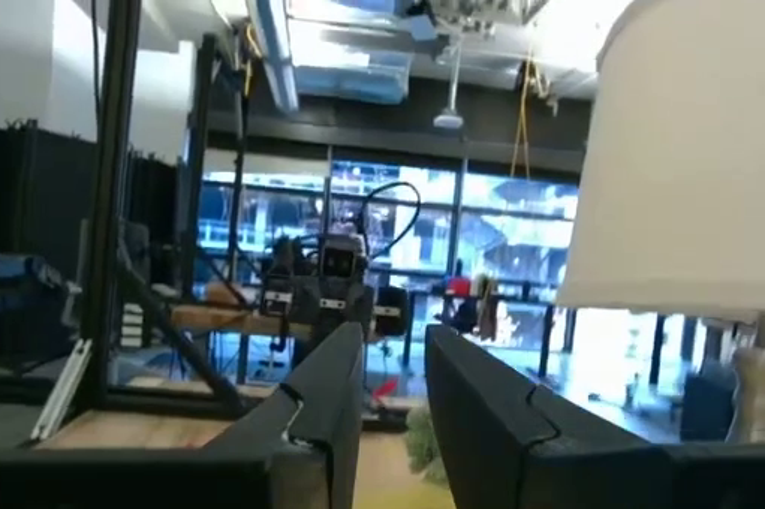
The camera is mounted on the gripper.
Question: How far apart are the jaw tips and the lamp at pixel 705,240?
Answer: It measures 8.2 inches.

